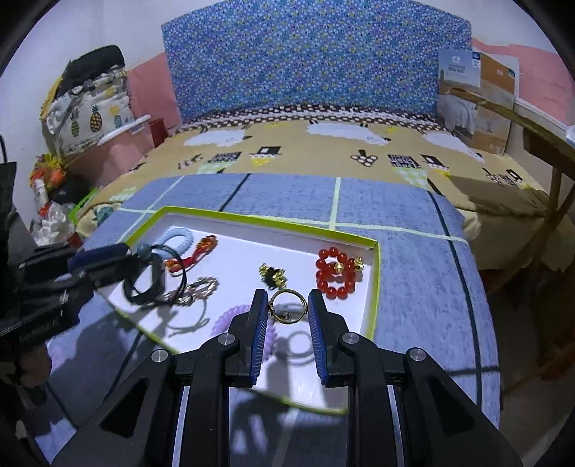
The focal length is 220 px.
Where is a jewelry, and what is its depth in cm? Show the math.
Location: (274, 278)
Endpoints: (259, 273), (286, 282)
Apparent size = √((286 − 259)² + (282 − 273)²) = 28 px
Real size ≈ 2.7 cm
Distance from the camera = focal length × real size / apparent size = 220 × 2.7 / 28 = 21.2 cm
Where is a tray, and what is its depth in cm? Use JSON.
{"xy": [248, 240], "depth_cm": 25.2}
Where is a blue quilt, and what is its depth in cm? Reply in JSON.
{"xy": [234, 54], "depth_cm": 92.9}
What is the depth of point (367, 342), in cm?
7.3
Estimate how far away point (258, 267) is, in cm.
22.2
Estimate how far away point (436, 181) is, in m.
0.462
